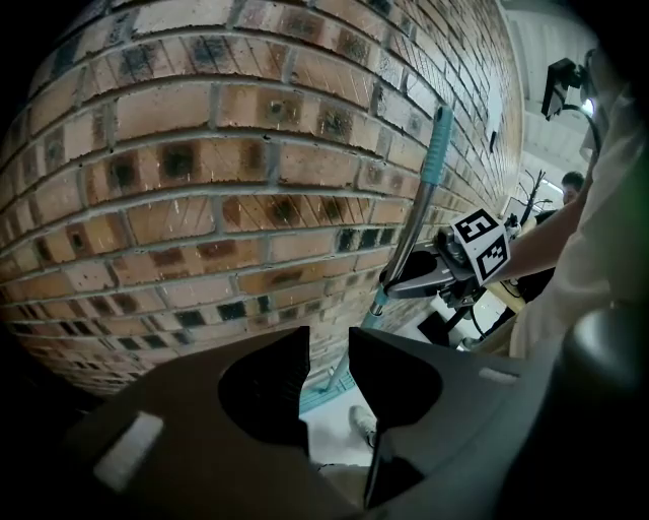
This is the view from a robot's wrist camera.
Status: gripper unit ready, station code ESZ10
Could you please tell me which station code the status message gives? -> The station code given is ESZ10.
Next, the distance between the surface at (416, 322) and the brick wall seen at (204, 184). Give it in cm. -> 169.9 cm
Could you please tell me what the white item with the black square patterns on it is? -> It is a panel of printed square markers, attached to a dark hand-held device.
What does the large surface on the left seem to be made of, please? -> Bricks and mortar.
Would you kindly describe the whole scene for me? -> A curved-looking brick wall fills much of the wide-angle view, with the dark jaws of a gripper at the bottom. On the right, someone in a light top is beside a device with printed markers, which is at a long pole with teal sections. Another person and some equipment are visible in the background.
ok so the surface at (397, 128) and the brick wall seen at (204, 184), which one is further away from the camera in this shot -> the surface at (397, 128)
